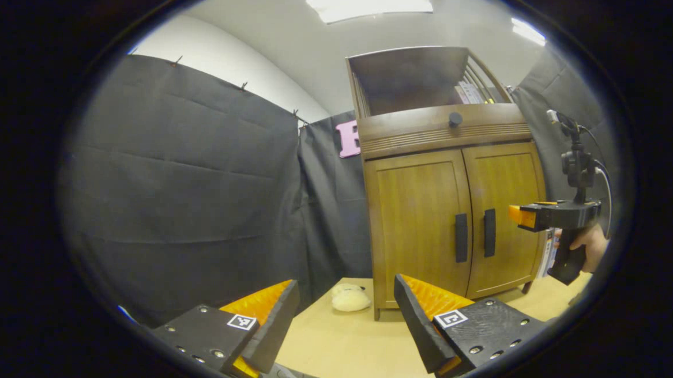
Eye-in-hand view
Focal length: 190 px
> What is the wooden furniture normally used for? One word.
Storage
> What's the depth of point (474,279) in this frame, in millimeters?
Roughly 330 mm.
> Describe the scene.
A wooden cabinet with two closed doors, a drawer and an open upper shelf stands in an area hung with dark curtains. A pale, rounded object lies on the light-coloured surface beside it, and a pink letter hangs on the curtain. Two gripper jaws with orange parts reach in from the bottom, and a hand at the right holds another gripper device.
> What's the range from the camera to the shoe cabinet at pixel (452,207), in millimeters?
Roughly 385 mm.
